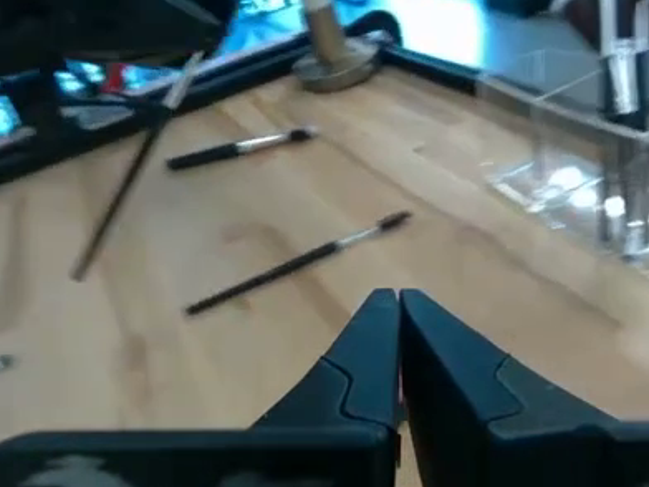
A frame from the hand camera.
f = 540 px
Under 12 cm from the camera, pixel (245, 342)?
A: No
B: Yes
A: No
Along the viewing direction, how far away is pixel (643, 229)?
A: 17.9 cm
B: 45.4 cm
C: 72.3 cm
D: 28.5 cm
D: 28.5 cm
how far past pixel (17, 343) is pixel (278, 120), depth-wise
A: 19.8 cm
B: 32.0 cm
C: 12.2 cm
A: 19.8 cm
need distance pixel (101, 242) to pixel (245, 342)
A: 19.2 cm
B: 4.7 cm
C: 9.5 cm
A: 19.2 cm
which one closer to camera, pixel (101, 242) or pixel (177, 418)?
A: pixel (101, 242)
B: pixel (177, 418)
B: pixel (177, 418)
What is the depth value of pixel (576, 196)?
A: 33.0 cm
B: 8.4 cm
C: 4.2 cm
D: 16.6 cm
A: 33.0 cm
